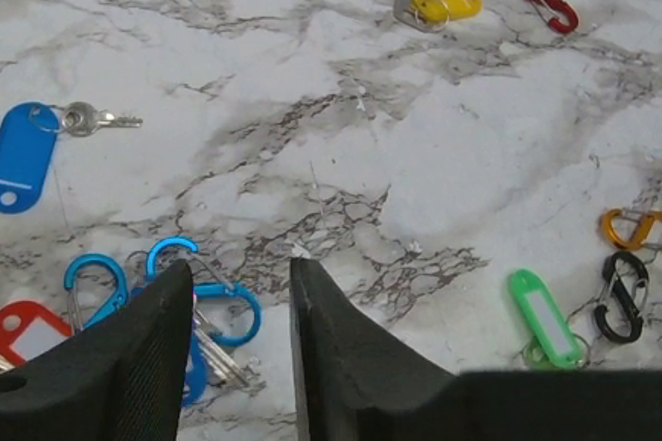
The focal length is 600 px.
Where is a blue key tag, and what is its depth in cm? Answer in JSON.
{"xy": [15, 174], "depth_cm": 23.2}
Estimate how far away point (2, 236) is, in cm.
22.4
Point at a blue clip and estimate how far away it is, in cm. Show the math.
Position in the image: (90, 259)
Edges: (68, 295), (127, 284)
Size in pixels = sqrt((127 - 68)^2 + (295 - 284)^2) = 60 px
Physical size ≈ 2.2 cm
Depth = focal length * physical size / size in pixels = 600 * 2.2 / 60 = 22.0 cm
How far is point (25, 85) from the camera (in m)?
0.251
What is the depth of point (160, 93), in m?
0.267
